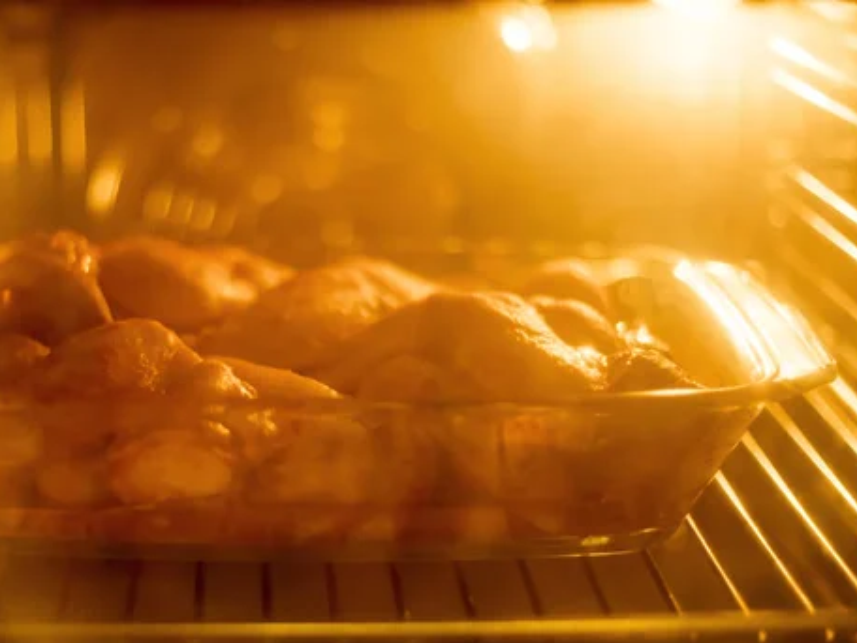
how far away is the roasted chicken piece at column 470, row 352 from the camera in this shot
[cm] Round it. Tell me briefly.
Maybe 64 cm.

